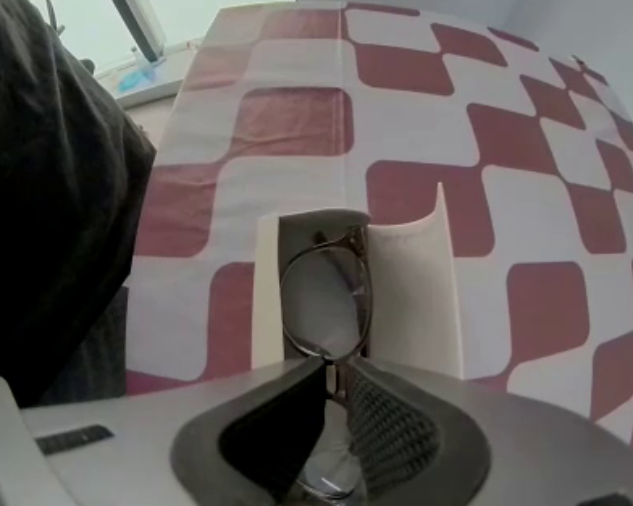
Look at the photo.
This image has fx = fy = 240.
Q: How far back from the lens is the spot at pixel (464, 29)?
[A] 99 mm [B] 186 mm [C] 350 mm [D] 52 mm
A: B
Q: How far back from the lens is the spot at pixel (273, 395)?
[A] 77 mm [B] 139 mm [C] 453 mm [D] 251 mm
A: A
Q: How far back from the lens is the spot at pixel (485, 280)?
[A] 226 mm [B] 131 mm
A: B
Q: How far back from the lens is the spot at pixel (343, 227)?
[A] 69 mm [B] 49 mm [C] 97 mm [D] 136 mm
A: D
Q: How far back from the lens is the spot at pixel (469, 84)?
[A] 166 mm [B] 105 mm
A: A
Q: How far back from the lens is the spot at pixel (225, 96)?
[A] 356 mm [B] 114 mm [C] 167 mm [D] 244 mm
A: C
